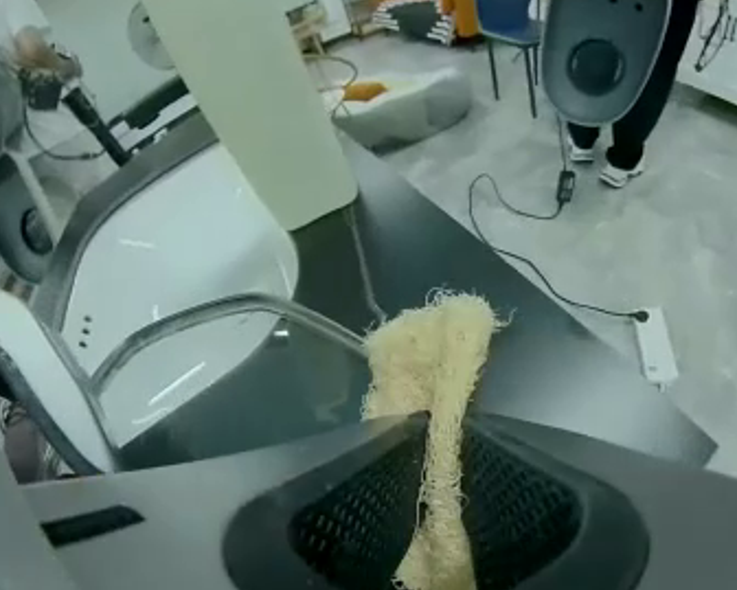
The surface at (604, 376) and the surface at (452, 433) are 86 mm apart.
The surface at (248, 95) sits 172 mm from the camera.
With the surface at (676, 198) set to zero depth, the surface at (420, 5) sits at 1596 mm.
